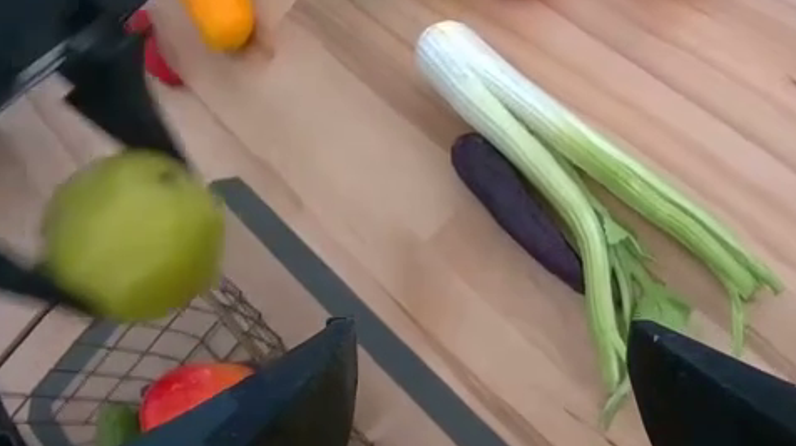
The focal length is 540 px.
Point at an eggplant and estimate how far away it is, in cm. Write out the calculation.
Position in the image: (522, 209)
Edge pixels: (503, 229), (539, 196)
Apparent size = sqrt((539 - 503)^2 + (229 - 196)^2) = 49 px
Physical size: about 3.4 cm
Distance from the camera = focal length * physical size / apparent size = 540 * 3.4 / 49 = 37.5 cm
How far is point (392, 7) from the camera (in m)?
0.48
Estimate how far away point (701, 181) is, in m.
0.38
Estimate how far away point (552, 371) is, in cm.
37.6
